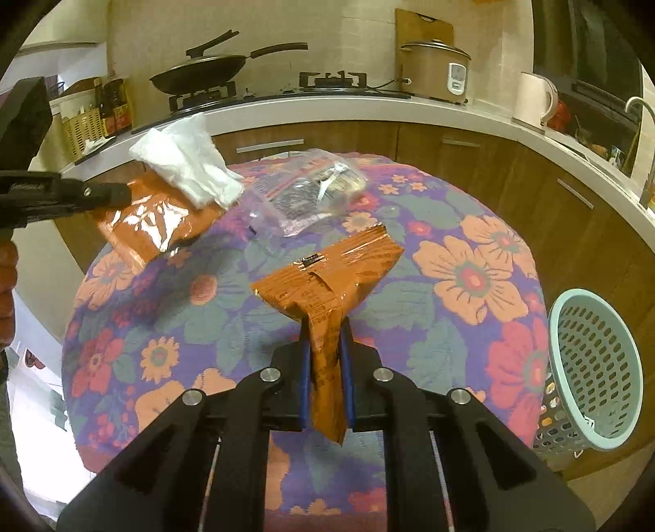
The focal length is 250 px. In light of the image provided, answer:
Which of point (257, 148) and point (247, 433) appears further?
point (257, 148)

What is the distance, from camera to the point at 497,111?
2.795 feet

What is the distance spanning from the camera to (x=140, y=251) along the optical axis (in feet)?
0.48

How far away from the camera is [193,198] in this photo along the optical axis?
173 mm

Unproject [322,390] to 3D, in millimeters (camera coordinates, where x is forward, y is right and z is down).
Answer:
(94, -2, 51)

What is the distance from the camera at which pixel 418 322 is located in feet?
0.60

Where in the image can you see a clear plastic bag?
(310,192)

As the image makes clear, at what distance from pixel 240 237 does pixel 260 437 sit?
0.24 meters

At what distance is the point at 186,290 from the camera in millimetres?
216

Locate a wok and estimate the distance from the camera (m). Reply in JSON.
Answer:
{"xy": [201, 74], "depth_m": 0.489}

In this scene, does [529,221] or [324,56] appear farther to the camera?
[324,56]

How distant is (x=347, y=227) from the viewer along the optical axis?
0.903ft

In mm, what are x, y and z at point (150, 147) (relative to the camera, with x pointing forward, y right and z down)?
(156, -148, -100)

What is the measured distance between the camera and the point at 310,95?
497 millimetres

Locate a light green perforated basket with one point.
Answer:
(594, 368)

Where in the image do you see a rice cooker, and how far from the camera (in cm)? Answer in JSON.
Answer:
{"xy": [436, 70], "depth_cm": 62.6}

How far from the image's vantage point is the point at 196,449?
47mm

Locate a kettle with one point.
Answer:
(534,98)

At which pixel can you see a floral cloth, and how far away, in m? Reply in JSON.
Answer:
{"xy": [470, 278], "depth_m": 0.212}

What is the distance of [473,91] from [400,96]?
2.941 feet

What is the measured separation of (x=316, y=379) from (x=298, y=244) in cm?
17.8

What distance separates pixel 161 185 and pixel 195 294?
0.10 m

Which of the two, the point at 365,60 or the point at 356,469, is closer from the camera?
the point at 356,469
